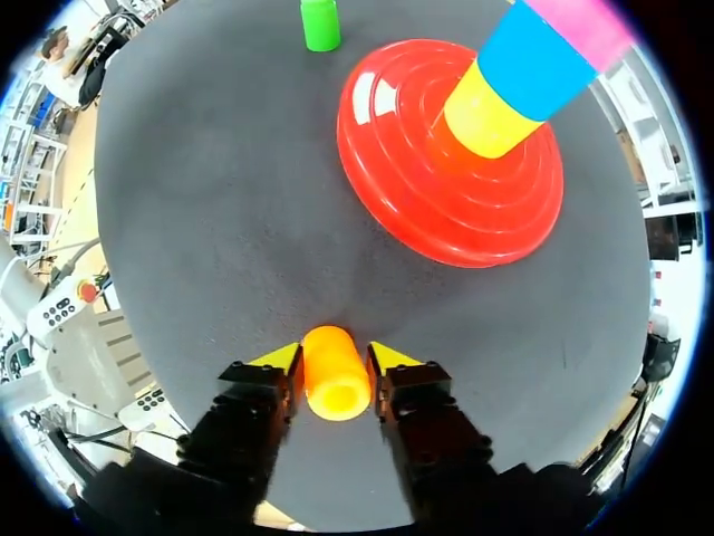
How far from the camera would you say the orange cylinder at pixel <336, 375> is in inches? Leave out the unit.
3.2
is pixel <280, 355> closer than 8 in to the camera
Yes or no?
yes
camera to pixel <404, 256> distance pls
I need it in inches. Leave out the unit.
5.2
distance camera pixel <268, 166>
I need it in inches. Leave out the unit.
5.3
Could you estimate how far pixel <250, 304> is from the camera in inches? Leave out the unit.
5.4
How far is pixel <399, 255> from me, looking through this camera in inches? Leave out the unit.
5.2
